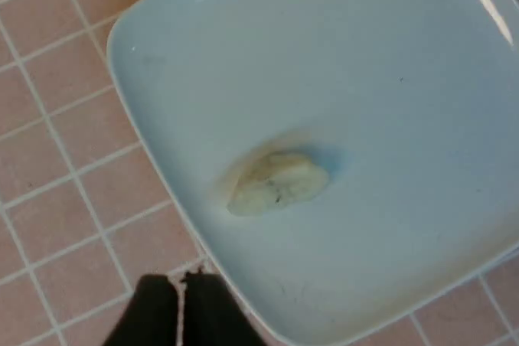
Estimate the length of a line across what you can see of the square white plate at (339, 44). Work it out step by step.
True span ≈ 23.2 cm
Edge pixels: (184, 215), (517, 3)
Apparent span = sqrt((517 - 184)^2 + (215 - 3)^2) = 395 px
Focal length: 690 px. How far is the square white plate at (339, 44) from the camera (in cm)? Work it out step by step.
Distance from the camera = focal length * true span / apparent span = 690 * 23.2 / 395 = 40.5 cm
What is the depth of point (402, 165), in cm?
40.9
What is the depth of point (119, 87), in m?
0.390
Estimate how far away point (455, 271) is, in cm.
39.9
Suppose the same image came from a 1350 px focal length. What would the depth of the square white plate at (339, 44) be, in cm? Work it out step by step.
Distance from the camera = focal length * true span / apparent span = 1350 * 23.2 / 395 = 79.3 cm
